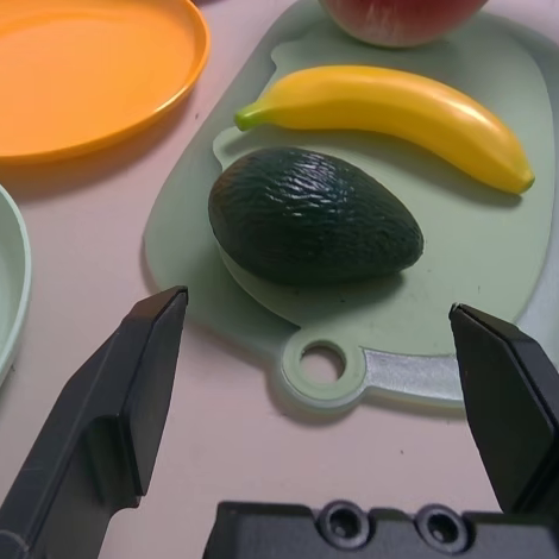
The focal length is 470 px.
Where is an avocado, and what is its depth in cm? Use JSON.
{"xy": [297, 214], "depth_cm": 17.3}
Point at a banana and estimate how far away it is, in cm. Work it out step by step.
Location: (414, 107)
Edge pixels: (269, 88), (522, 147)
Size in pixels = sqrt((522 - 269)^2 + (147 - 88)^2) = 260 px
Physical size ≈ 14.0 cm
Distance = focal length * physical size / size in pixels = 470 * 14.0 / 260 = 25.3 cm
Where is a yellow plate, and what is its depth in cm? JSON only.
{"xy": [14, 80], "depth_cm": 30.1}
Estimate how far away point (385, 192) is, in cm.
19.6
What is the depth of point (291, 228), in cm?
17.3
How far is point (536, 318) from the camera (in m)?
0.209
